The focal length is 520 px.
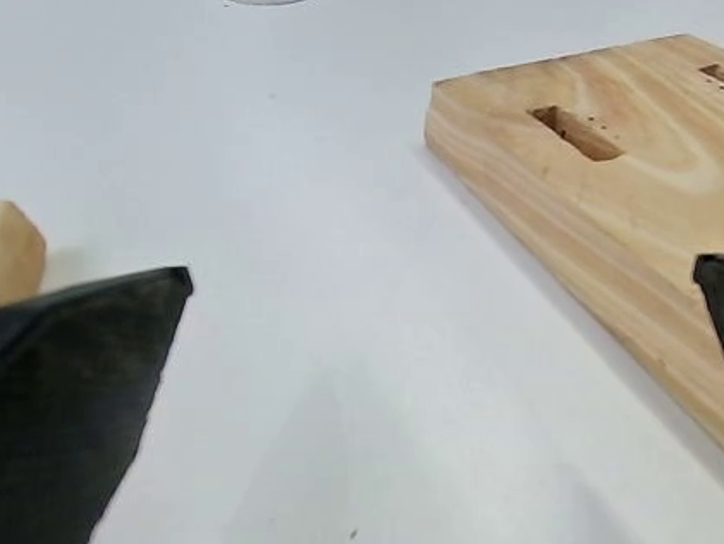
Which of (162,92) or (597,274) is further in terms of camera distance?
(162,92)

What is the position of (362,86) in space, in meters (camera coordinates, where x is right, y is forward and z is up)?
(0.000, 0.271, 0.097)

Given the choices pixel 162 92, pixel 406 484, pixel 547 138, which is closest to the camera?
pixel 406 484

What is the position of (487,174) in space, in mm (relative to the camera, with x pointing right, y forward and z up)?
(47, 189, 36)

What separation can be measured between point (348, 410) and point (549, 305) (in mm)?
72

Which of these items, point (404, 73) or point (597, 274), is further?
point (404, 73)

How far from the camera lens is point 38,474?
0.214 ft

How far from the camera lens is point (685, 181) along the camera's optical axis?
0.527 feet

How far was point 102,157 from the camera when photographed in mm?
226

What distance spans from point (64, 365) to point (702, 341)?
5.20 inches

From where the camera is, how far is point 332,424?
0.135 metres

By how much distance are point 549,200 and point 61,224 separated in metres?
0.169

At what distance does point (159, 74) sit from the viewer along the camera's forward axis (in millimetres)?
279

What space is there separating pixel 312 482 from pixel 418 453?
26mm

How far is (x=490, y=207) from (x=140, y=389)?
0.141 meters

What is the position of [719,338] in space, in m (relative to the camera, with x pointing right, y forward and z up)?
(0.061, 0.084, -0.011)

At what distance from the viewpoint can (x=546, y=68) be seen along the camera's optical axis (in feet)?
0.722

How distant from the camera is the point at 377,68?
0.287 metres

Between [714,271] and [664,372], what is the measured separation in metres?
0.061

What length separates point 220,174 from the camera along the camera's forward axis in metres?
0.215

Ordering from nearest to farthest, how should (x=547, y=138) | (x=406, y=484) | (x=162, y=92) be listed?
(x=406, y=484)
(x=547, y=138)
(x=162, y=92)

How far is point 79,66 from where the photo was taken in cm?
28.6

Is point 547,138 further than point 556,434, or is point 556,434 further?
point 547,138
